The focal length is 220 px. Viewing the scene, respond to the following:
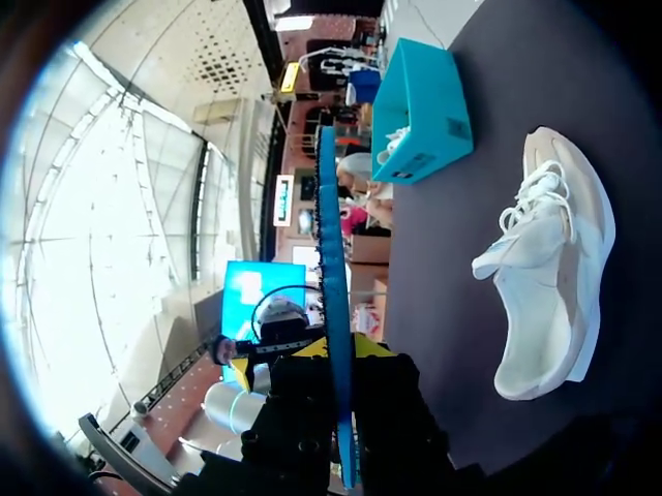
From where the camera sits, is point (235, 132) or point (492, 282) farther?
point (235, 132)

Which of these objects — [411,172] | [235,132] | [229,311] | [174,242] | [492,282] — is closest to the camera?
[492,282]

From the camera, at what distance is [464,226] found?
0.394 meters

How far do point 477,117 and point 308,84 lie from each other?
6224mm

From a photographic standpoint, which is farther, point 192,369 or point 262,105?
point 262,105

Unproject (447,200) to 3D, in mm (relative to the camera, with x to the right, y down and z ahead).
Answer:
(240, -126, 464)

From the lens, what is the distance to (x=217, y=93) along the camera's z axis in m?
4.004

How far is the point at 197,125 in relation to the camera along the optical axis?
13.893 feet

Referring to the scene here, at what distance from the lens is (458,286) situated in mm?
408

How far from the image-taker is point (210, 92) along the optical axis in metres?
3.828

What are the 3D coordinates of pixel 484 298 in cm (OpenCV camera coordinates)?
(24.4, 7.7, 32.0)

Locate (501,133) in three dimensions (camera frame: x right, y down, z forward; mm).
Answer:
(260, -201, 253)

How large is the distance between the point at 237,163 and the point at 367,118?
3824mm

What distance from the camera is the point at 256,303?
4.814 feet

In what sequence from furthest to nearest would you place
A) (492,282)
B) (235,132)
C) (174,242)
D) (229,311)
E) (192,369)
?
1. (235,132)
2. (174,242)
3. (192,369)
4. (229,311)
5. (492,282)

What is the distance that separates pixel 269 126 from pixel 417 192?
6980 millimetres

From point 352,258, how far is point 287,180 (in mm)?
4525

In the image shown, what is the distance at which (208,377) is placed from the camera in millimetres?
2732

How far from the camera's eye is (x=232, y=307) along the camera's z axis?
1.435 metres

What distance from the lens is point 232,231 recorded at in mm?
5861

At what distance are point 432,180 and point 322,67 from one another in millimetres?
5194

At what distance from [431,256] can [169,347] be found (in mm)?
5418
